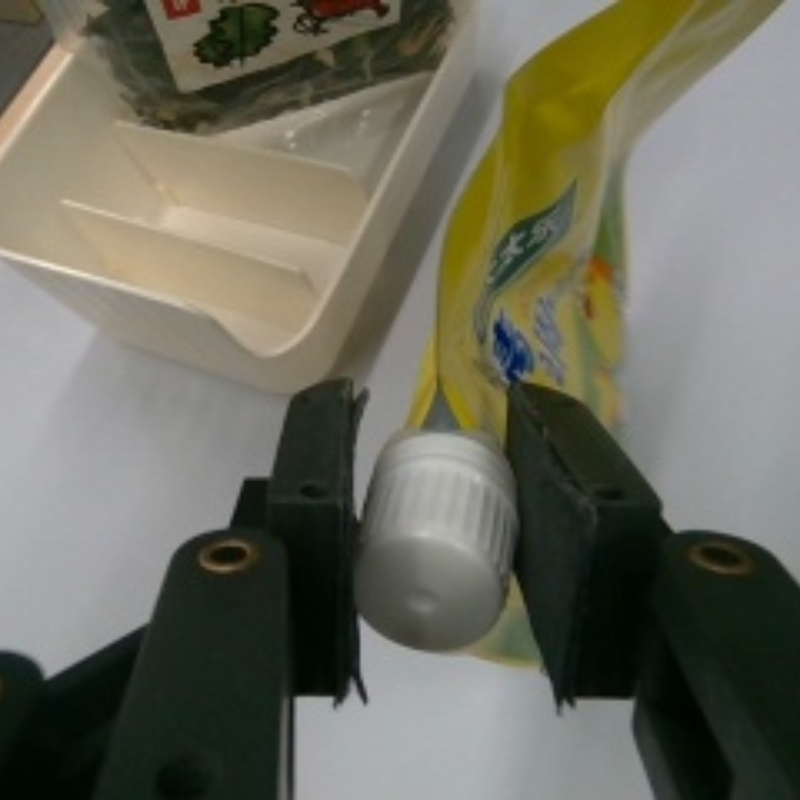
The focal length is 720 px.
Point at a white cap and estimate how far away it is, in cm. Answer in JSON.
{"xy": [438, 518], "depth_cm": 8.6}
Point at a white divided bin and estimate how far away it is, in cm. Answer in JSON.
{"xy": [271, 205], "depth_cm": 33.4}
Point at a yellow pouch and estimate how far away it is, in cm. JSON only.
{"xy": [535, 245], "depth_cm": 15.3}
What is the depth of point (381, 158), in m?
0.360
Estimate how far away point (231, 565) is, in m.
0.073
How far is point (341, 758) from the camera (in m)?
0.255
